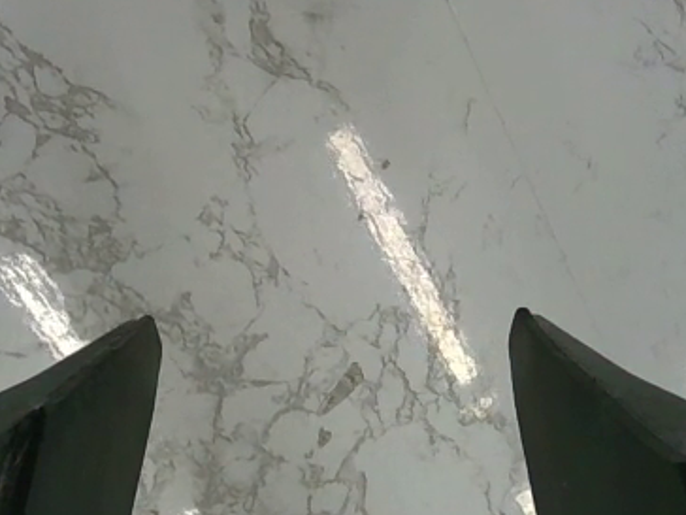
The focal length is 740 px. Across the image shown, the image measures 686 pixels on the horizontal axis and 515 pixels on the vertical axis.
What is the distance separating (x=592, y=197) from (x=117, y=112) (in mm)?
200

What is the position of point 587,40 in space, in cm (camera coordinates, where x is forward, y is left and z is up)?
(30.6, -10.2, 9.0)

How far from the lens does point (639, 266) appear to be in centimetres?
33.7

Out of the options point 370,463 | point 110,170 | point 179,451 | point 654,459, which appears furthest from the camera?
point 370,463

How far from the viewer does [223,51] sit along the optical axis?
26.4 cm

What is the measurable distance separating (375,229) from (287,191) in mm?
39

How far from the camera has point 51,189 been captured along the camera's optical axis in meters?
0.257

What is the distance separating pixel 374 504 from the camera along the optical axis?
0.320m

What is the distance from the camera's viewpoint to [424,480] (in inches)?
12.80

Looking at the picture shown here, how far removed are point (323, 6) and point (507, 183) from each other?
10.5 centimetres

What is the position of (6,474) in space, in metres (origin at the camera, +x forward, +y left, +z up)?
(0.083, 0.038, -0.024)

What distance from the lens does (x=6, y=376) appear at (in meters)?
0.265

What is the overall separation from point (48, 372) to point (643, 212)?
28.5 cm

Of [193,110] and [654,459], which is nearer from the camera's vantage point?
[654,459]

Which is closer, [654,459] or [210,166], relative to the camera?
[654,459]

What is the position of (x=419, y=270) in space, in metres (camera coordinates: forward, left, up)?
(0.305, -0.031, -0.005)

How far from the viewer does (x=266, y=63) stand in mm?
270

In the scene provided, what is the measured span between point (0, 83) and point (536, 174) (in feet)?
0.685

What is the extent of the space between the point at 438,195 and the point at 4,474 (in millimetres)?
236

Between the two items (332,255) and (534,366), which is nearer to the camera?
(534,366)

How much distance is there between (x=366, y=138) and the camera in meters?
0.287

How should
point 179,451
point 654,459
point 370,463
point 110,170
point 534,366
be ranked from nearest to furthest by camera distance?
point 654,459 → point 534,366 → point 110,170 → point 179,451 → point 370,463

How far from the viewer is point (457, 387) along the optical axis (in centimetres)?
32.1
